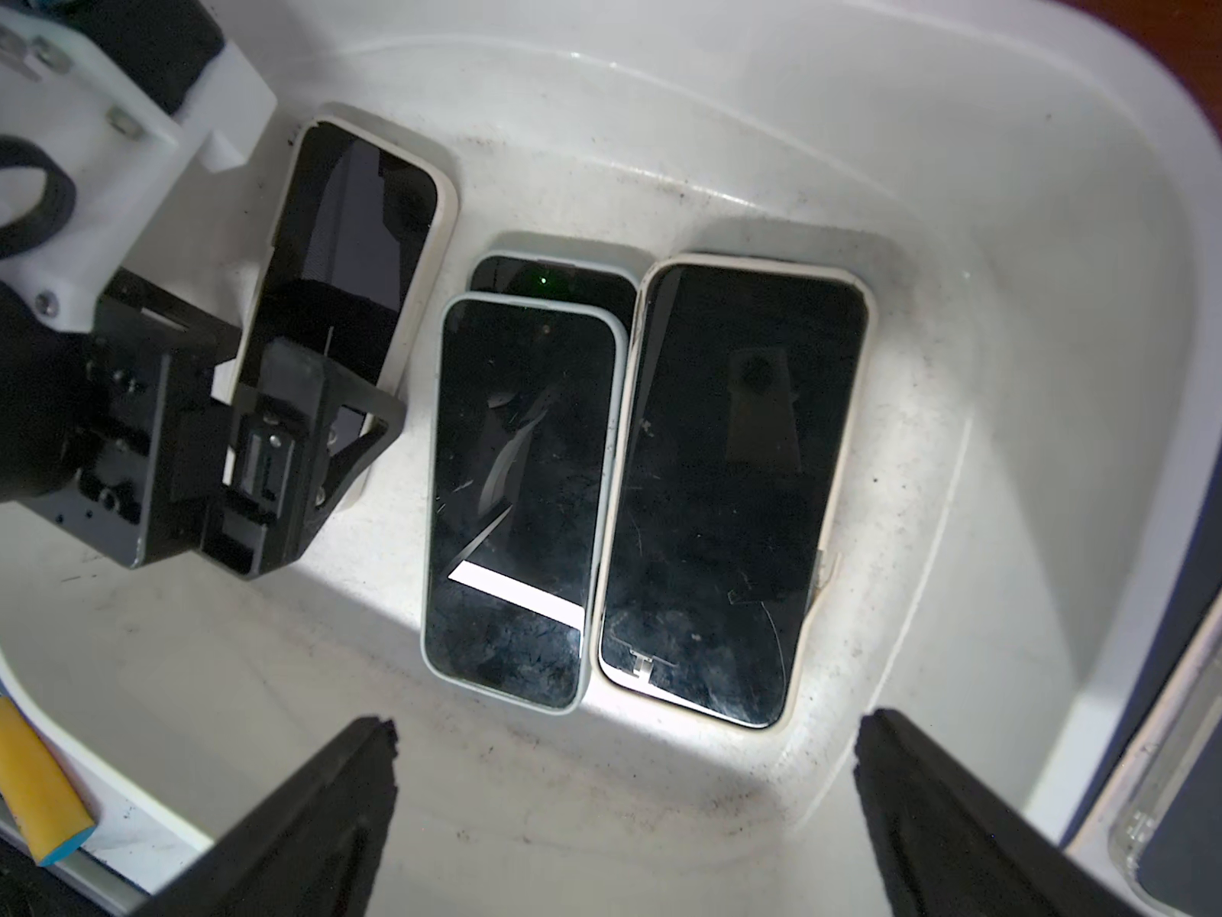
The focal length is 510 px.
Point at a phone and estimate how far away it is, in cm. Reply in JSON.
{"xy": [530, 377], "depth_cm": 19.8}
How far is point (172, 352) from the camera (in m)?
0.136
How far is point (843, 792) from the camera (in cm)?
18.8
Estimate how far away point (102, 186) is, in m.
0.136
